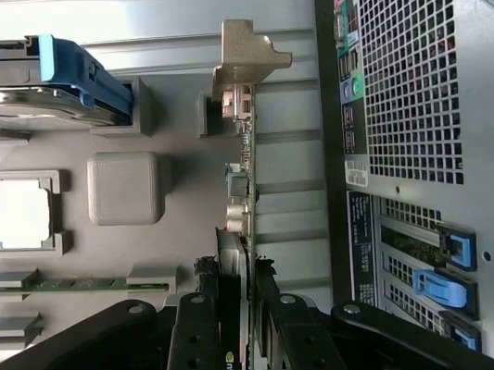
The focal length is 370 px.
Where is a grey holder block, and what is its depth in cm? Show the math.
Pixel: (4, 332)
Endpoints: (8, 315), (10, 349)
Size in pixels = √((10 − 8)² + (349 − 315)²) = 34 px
True size ≈ 2.6 cm
Distance = focal length × true size ÷ size in pixels = 370 × 2.6 ÷ 34 = 28.3 cm
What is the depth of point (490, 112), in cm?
13.1
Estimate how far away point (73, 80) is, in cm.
13.3
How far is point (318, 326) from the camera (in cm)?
8.9
